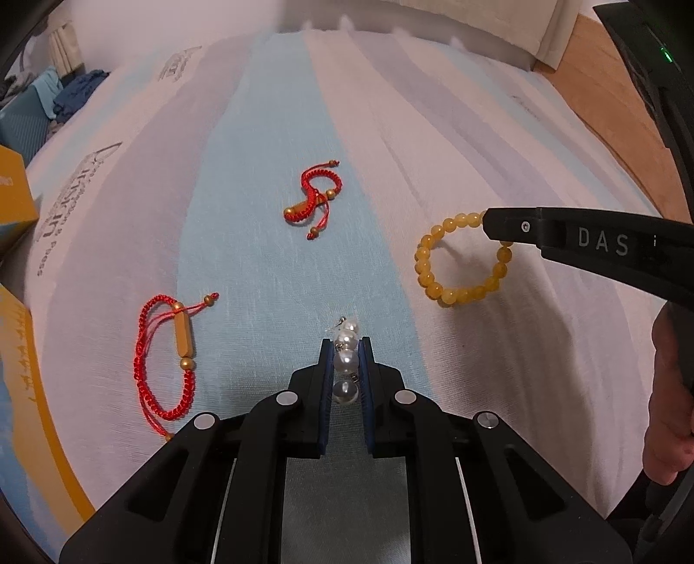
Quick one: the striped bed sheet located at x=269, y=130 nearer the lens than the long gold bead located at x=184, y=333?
No

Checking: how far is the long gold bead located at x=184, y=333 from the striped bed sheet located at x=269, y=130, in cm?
24.3 centimetres

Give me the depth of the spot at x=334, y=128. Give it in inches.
10.8 inches

